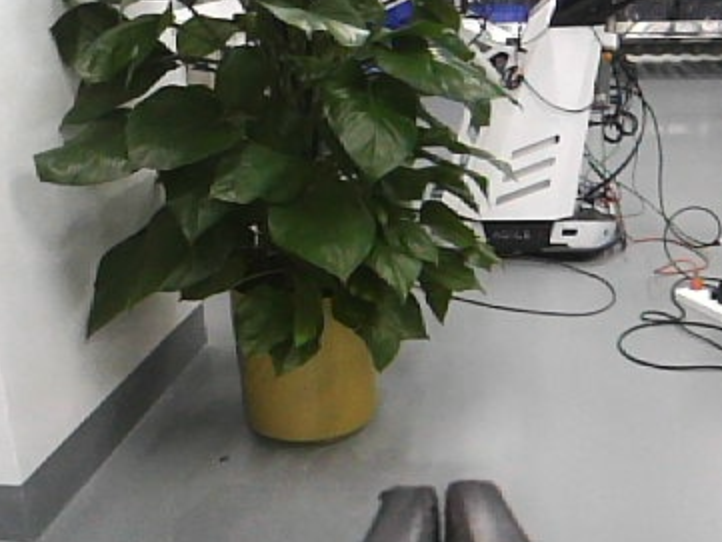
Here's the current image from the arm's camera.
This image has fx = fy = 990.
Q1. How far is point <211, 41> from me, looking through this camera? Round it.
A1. roughly 71 inches

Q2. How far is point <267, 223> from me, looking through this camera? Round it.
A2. roughly 69 inches

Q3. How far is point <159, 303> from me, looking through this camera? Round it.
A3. roughly 91 inches

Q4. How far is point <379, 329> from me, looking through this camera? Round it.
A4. roughly 72 inches

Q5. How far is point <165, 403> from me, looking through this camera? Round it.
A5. roughly 89 inches

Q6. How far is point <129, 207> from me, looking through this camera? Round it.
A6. roughly 84 inches

